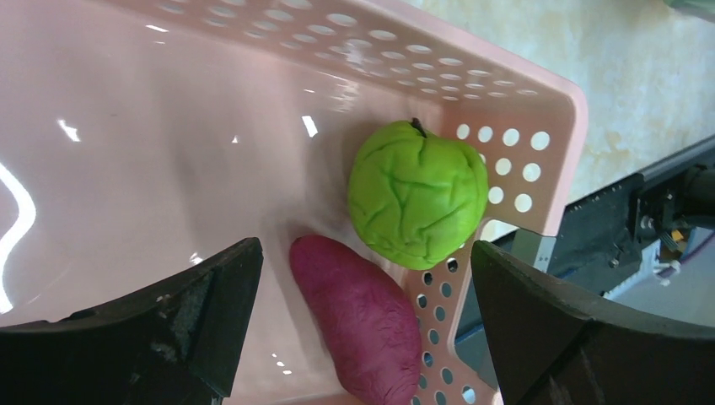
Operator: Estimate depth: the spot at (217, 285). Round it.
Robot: Roughly 11 centimetres.
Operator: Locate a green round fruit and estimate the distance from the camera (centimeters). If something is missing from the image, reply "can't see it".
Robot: (417, 195), 15 centimetres
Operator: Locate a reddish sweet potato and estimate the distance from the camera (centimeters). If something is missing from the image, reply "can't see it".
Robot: (362, 321), 17 centimetres
